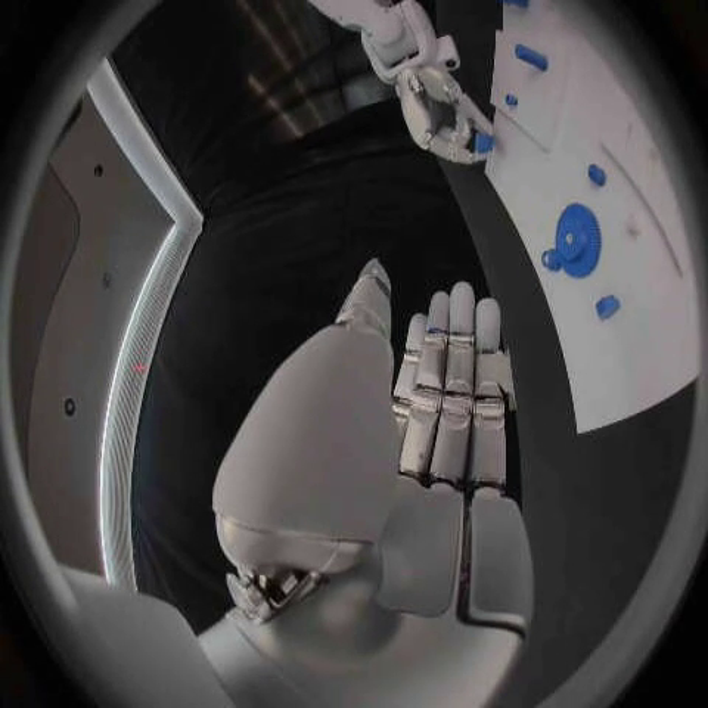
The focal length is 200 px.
Prompt: Which one is less deep in the scene, the spot at (261,266) or the spot at (183,432)?
Response: the spot at (183,432)

Prompt: What's the distance from my viewpoint to the spot at (247,368) in cm? Roughly is fine.
Response: ~72 cm

Prompt: Please tell me the depth of the spot at (490,224) as seen from the camera. [cm] Roughly is fine.
Response: ~33 cm

Prompt: How far is the spot at (328,317) from me, looking through this camera in cm? Roughly is fine.
Response: ~72 cm

Prompt: How far back from the lens is the spot at (291,233) in cm? Roughly is fine.
Response: ~94 cm

Prompt: How far away does the spot at (236,381) sit from the point where this was shot in cm? Roughly is fine.
Response: ~71 cm

